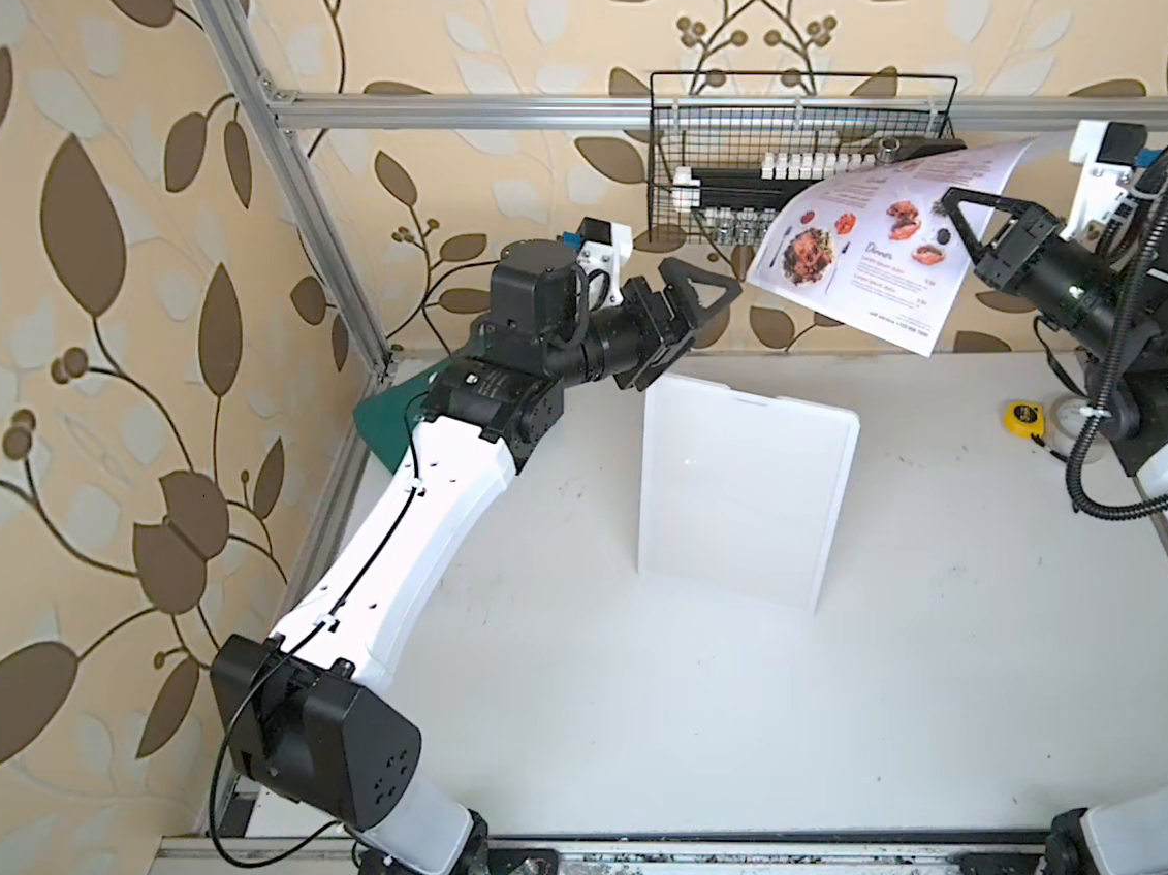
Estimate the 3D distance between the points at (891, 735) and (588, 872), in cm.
35.9
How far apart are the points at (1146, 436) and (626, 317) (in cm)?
39.8
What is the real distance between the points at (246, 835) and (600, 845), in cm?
37.3
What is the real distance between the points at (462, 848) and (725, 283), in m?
0.538
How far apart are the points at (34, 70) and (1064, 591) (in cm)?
113.2
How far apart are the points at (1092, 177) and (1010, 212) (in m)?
0.060
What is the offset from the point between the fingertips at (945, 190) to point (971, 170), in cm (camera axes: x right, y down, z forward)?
2.2, -1.6, -0.1
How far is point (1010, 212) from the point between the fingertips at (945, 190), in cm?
6.4
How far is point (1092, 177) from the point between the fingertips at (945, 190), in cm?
11.3
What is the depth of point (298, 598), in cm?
101.8
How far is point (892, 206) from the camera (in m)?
0.679
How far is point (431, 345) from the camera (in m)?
1.241
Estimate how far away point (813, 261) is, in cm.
72.1
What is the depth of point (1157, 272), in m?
0.500
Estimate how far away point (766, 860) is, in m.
0.785
